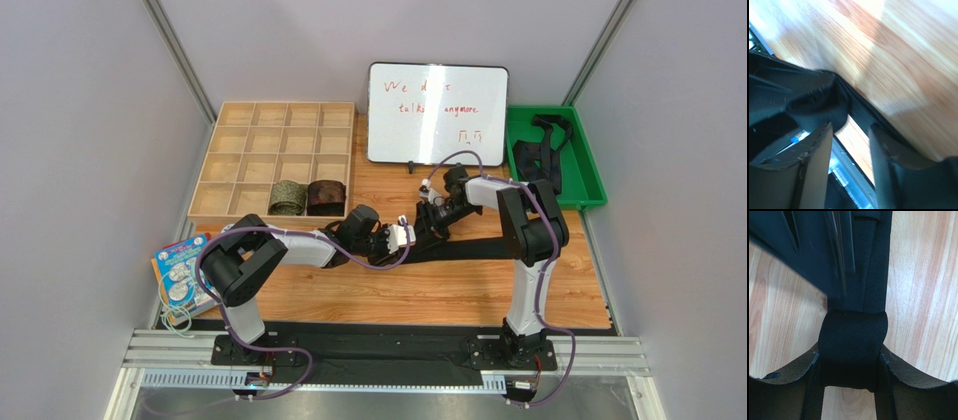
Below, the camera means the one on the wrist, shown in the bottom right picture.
Input: The small coil seen at x=853, y=335 is how far from the camera? Measure in cm.
Output: 10.9 centimetres
Input: If I wanted my jaws lined up with the small coil seen at x=853, y=335, how far would I slide sideways? Measure in cm.
Output: 0.2 centimetres to the right
